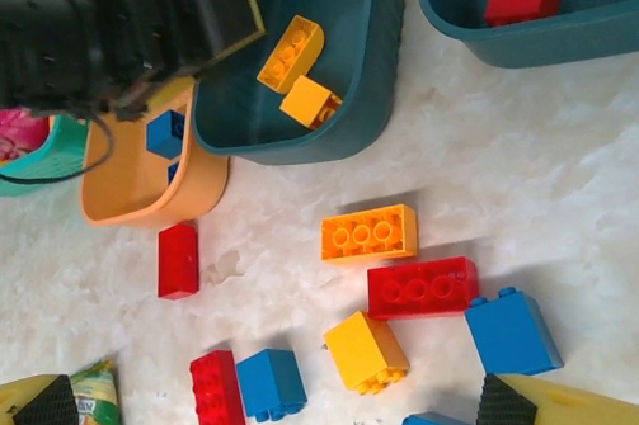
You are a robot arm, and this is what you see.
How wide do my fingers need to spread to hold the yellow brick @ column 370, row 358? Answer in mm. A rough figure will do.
42 mm.
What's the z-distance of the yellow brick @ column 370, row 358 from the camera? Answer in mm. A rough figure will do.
298 mm.
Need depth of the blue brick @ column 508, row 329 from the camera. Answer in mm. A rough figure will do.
254 mm.
